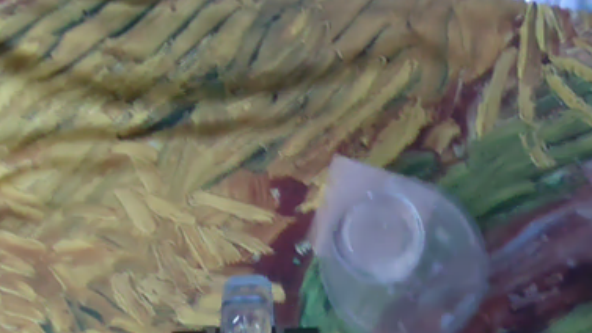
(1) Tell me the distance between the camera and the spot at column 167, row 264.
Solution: 477 mm
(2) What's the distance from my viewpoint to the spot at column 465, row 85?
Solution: 474 mm
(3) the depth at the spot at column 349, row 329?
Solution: 482 mm
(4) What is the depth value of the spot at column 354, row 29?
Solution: 470 mm
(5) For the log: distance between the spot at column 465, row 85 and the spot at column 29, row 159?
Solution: 294 mm
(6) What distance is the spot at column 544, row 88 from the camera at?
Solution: 478 mm
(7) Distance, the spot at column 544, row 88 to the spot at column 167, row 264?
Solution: 276 mm
